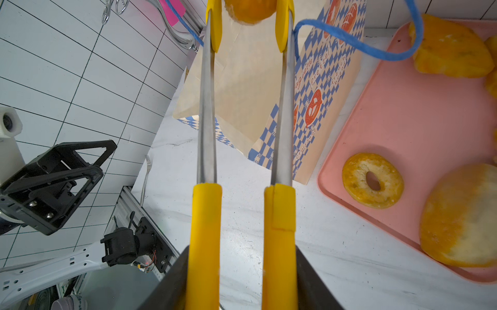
How much approach distance remains between the fingertips and the tray at <423, 119> in millimetres?

252

what's the forward distance to the paper bag at <325, 63> from the fingertips along the gripper's axis
Report lengths in millimetres.

204

Along the approach direction, how far is the round bun at <365, 163> past the fingertips in millimetres?

221

Horizontal and vertical move so the jaws point at the paper bag at <325, 63> in millimetres? Use signs: + is right and down.

(+112, -86)

Do we move right or left to line up with the tray at <423, 119>?

right

Relative to my gripper, is the round bun at <365, 163> on the left or the right?

right

